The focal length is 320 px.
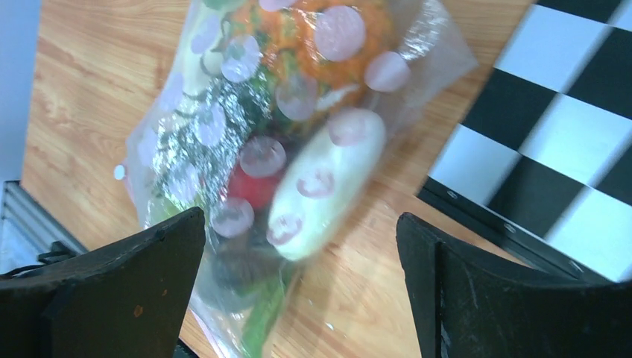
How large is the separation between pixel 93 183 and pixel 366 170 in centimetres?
43.1

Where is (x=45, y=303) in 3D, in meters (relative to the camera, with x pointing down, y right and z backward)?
(0.024, -0.051, -0.060)

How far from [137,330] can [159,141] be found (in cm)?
14.0

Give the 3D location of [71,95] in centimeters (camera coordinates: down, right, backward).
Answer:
(-12.4, -36.6, -47.9)

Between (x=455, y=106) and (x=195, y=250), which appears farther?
(x=455, y=106)

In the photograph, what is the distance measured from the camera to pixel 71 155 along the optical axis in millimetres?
486

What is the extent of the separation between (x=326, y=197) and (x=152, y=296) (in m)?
0.129

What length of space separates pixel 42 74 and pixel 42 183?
0.596ft

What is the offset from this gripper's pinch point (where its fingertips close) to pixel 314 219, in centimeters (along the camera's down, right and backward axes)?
(1.1, 0.7, -6.9)

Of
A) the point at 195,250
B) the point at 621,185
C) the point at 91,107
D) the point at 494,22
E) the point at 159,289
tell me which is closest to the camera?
the point at 159,289

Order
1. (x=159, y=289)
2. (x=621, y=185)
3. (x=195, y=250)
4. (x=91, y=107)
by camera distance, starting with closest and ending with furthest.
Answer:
(x=159, y=289) → (x=195, y=250) → (x=621, y=185) → (x=91, y=107)

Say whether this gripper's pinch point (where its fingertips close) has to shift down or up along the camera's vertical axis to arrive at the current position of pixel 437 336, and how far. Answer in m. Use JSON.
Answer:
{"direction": "down", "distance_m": 0.032}

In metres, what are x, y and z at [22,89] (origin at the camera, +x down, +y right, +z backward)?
(-0.156, -0.513, -0.560)

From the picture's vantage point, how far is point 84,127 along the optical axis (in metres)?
0.465

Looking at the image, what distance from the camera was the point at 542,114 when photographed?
169mm

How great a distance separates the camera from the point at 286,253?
22.6 cm

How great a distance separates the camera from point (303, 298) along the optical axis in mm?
293

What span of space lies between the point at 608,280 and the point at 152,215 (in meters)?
0.268

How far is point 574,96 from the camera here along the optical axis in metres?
0.162

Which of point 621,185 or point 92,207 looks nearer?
point 621,185

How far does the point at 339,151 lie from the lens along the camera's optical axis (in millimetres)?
200

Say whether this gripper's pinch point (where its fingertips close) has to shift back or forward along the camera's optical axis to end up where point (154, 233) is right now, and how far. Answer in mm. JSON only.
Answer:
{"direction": "back", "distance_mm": 37}

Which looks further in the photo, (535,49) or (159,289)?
(535,49)

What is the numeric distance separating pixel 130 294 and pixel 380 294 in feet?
0.686

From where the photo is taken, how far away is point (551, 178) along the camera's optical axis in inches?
6.64

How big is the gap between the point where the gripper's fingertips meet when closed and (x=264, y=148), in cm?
5.1

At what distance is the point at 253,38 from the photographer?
0.553ft
